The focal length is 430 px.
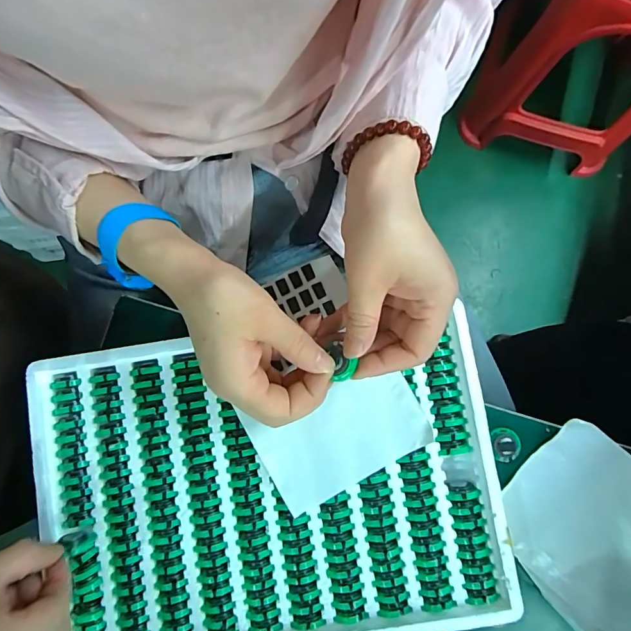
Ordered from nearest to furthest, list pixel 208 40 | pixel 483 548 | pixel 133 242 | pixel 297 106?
pixel 208 40
pixel 133 242
pixel 297 106
pixel 483 548

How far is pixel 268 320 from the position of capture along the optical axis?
0.261 meters

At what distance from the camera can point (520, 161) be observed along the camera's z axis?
4.312 feet

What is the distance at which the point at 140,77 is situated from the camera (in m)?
0.228

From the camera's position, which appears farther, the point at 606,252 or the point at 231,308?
the point at 606,252

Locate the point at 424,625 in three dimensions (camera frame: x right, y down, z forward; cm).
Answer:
(8.3, 23.7, 32.1)

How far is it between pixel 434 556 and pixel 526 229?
1.176m

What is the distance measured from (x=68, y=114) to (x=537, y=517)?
470 mm

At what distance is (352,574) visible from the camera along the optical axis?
0.328 meters

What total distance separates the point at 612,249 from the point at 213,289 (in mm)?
1379

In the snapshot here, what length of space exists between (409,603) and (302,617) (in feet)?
0.274

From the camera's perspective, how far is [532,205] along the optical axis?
1.289 metres

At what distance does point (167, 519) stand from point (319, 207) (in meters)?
0.293

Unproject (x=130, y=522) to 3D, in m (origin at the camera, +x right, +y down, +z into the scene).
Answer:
(-0.149, 0.167, 0.328)

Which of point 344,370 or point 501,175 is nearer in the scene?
point 344,370

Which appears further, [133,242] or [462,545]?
[462,545]

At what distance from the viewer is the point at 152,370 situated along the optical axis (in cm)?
34.2

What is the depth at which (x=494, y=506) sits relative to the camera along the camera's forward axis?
33.1 cm

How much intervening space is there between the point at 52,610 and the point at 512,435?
1.220 feet

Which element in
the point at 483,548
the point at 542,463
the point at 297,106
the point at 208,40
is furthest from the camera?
the point at 542,463

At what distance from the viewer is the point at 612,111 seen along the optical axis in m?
1.269

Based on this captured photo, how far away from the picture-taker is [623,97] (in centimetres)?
124.8

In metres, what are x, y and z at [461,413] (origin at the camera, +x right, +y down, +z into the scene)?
(0.117, 0.080, 0.350)
